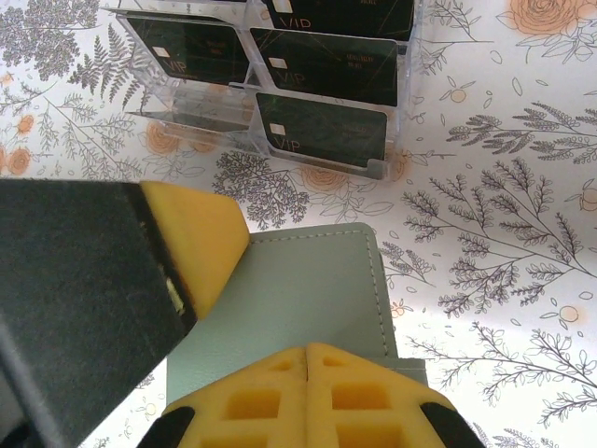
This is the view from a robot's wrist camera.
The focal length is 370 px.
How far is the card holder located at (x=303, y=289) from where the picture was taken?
0.103 meters
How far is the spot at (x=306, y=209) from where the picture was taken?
0.262 meters
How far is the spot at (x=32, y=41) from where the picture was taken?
0.382 meters
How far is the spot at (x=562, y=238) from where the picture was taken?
0.211 meters
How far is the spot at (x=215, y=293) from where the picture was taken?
0.093 meters
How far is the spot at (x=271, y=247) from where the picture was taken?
0.109 meters
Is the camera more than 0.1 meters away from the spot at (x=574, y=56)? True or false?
true
